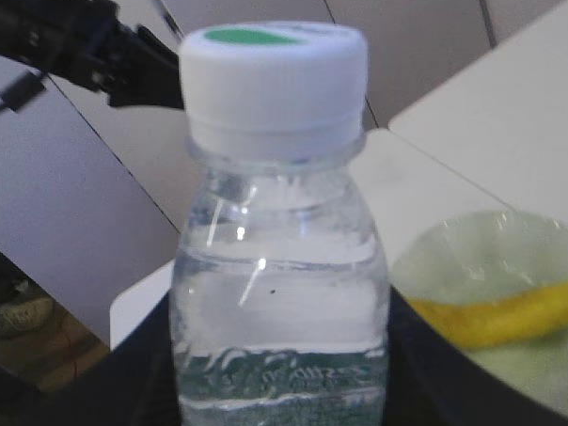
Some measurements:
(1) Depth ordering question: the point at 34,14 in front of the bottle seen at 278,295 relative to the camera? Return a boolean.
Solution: false
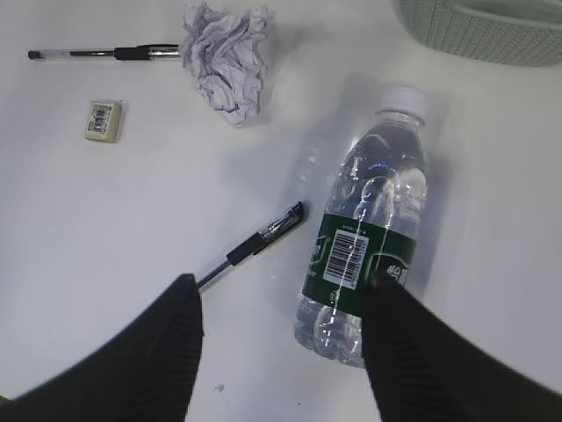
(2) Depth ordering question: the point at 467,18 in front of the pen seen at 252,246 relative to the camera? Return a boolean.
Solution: true
